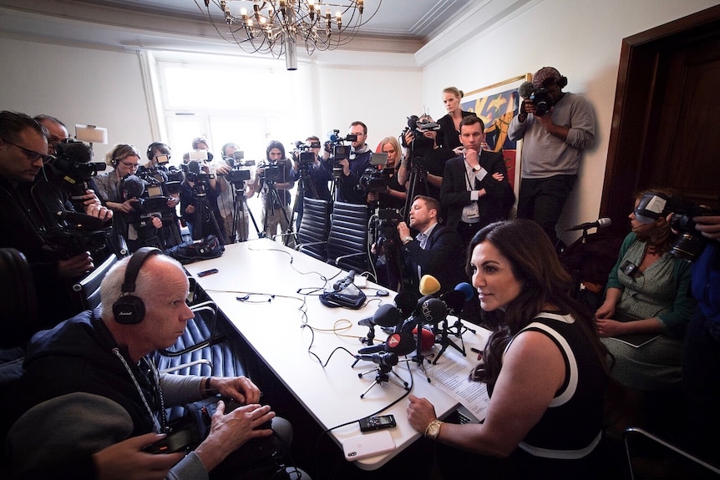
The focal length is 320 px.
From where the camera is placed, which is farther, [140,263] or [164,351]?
[164,351]

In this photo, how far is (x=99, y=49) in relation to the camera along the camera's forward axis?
3.92 m

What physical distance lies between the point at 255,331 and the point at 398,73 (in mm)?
5002

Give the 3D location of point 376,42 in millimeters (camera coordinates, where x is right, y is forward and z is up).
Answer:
(247, 4852, 2998)

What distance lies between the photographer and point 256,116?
17.3 ft

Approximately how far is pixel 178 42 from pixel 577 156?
4690 millimetres

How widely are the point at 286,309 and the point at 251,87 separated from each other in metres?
4.60

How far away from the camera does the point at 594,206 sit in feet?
8.96

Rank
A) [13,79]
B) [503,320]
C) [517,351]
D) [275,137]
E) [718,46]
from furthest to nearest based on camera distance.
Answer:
[275,137] → [13,79] → [718,46] → [503,320] → [517,351]

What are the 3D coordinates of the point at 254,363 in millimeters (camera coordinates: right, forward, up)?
(-580, 1759, -679)

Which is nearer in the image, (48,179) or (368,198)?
(48,179)

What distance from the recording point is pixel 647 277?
1701 mm

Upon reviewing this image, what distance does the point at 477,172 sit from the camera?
2.54 metres

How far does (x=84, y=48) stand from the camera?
12.6ft

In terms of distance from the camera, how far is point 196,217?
3.47 m

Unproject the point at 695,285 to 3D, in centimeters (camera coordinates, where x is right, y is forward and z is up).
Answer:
(147, 140, -20)

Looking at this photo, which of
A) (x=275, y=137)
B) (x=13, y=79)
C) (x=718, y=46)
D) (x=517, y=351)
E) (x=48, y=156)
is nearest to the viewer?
(x=517, y=351)

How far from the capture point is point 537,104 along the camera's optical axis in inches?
98.4

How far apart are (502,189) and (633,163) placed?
1.06 metres

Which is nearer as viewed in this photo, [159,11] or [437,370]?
[437,370]

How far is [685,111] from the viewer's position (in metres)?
2.28

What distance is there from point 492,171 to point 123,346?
2.56 m

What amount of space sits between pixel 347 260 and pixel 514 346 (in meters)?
1.87
